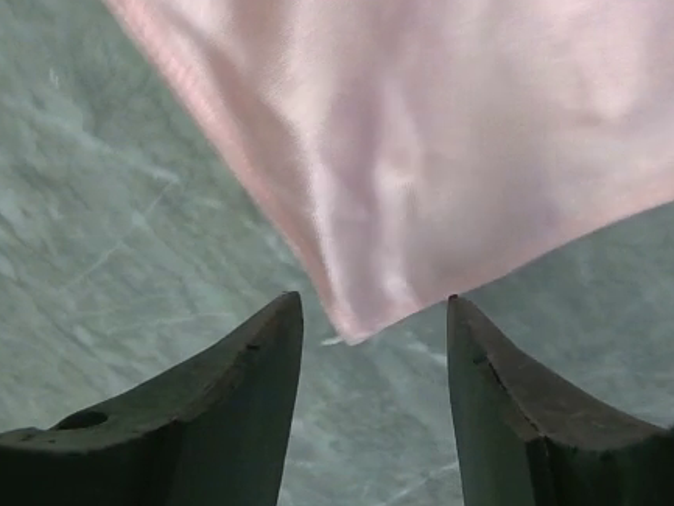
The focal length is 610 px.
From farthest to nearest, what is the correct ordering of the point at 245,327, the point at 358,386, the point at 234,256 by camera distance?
1. the point at 358,386
2. the point at 234,256
3. the point at 245,327

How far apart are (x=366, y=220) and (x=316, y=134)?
0.03 m

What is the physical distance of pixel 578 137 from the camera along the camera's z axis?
0.18 metres

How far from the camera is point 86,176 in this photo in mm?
204

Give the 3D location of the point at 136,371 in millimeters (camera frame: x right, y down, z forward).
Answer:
(-79, 47, 252)

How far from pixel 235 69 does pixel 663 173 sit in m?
0.14

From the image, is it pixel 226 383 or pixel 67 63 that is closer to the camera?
pixel 226 383

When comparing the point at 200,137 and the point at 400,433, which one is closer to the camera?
the point at 200,137

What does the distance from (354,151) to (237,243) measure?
54 mm

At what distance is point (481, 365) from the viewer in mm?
98

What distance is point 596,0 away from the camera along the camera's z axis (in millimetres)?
161

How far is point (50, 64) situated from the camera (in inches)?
7.22

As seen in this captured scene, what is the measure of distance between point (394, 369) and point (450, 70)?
12.2 cm

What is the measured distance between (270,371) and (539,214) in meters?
0.12

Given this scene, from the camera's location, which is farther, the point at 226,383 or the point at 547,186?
the point at 547,186

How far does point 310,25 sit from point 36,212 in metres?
0.11

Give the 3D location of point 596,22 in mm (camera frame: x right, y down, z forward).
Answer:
(73, -65, 164)

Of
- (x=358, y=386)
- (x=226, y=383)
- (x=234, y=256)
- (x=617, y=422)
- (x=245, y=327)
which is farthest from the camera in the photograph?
(x=358, y=386)

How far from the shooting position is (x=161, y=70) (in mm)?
181

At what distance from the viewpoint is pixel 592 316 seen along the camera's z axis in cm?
22.5

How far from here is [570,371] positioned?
0.24m

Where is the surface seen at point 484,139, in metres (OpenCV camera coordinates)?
(0.046, -0.035, 0.186)

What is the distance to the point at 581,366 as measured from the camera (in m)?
0.24
